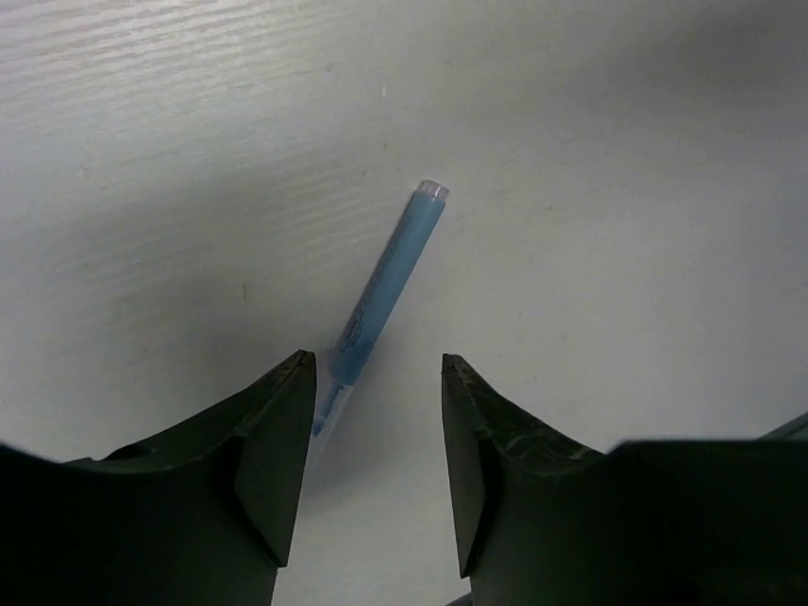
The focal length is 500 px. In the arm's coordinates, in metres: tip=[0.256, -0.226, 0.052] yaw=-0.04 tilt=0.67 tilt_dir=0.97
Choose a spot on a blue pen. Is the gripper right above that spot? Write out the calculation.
Blue pen: at (413, 230)
Going straight down, the gripper lands at: (337, 319)
Gap right in the image ≈ 0.028 m
Gap up in the image ≈ 0.033 m
Image right, in the arm's axes = (cos(yaw), sin(yaw)) = (cos(-0.04), sin(-0.04)) = (0.999, -0.040)
Image up, in the arm's axes = (-sin(yaw), cos(yaw)) = (0.040, 0.999)
Move = gap right × image right + gap up × image up = 0.028 × (0.999, -0.040) + 0.033 × (0.040, 0.999) = (0.029, 0.032) m
Target = tip + move = (0.256, -0.226) + (0.029, 0.032) = (0.285, -0.194) m
Distance to move = √(0.029² + 0.032²) = 0.043 m
Lined up (within 0.02 m)? 0.043 ≥ 0.02, so no
